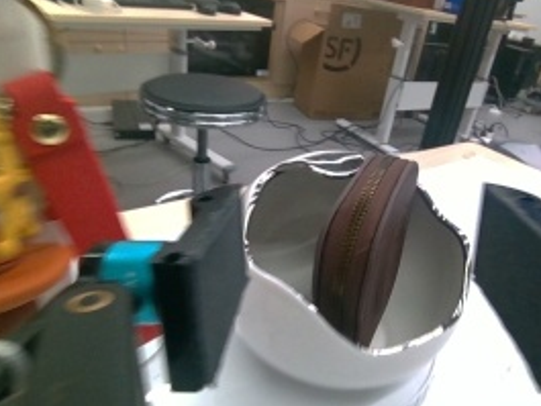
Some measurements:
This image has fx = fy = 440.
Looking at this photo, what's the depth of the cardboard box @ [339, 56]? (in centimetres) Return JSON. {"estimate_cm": 250.1}
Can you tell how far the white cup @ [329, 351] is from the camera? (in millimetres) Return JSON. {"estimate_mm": 190}
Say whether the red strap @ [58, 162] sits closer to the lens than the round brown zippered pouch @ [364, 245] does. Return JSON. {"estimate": true}
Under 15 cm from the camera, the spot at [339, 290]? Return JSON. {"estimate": false}
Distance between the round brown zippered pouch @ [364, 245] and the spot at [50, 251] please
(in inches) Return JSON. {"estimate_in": 4.6}
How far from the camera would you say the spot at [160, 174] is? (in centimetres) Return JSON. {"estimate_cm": 179.2}
